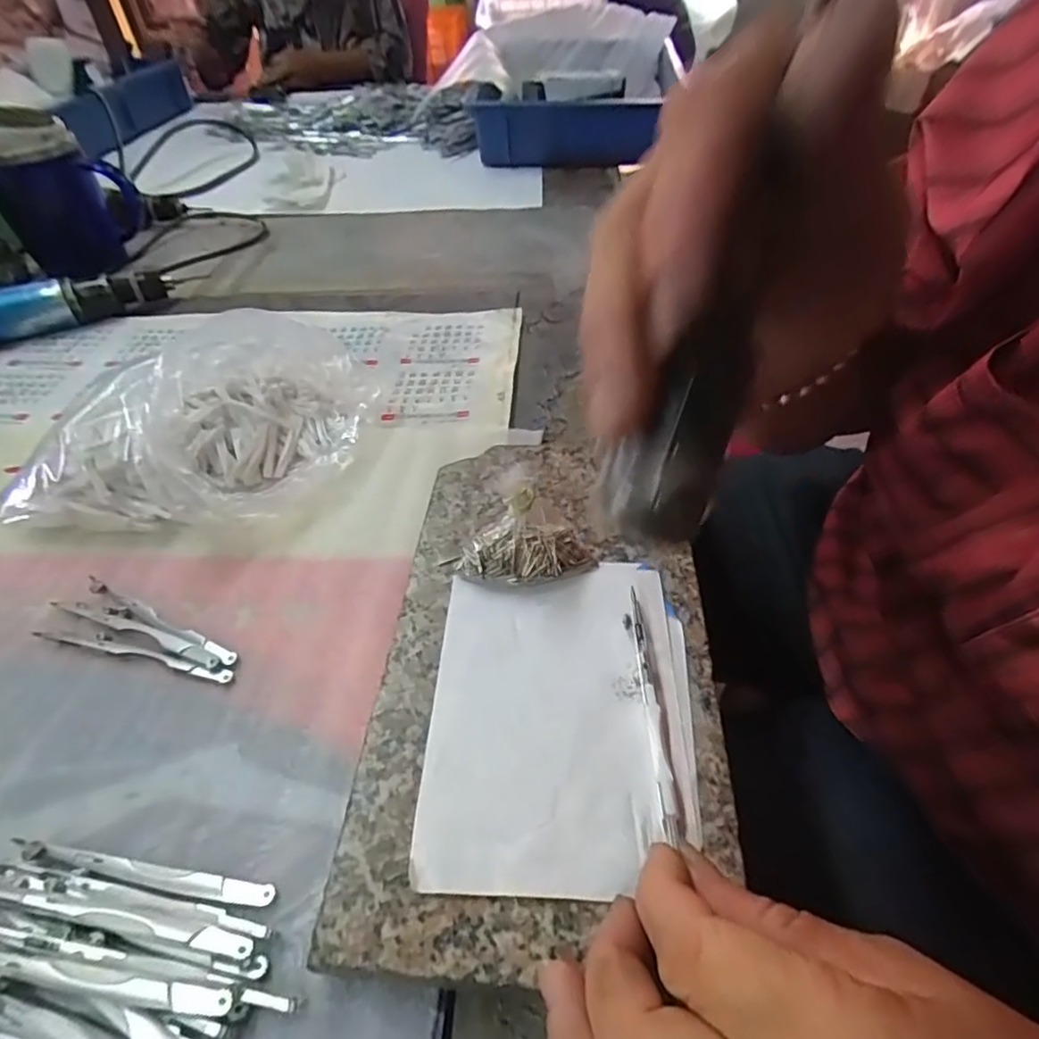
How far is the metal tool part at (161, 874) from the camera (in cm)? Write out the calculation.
Edges: (21, 853), (275, 899)
Real span ≈ 9.5 cm
Apparent span = √((275 − 21)² + (899 − 853)²) = 258 px
Focal length ≈ 600 px
Distance = focal length × real span ÷ apparent span = 600 × 9.5 ÷ 258 = 22.1 cm
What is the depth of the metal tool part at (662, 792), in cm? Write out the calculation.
Edges: (634, 588), (657, 843)
Real span ≈ 9.5 cm
Apparent span = √((657 − 634)² + (843 − 588)²) = 256 px
Distance = focal length × real span ÷ apparent span = 600 × 9.5 ÷ 256 = 22.3 cm
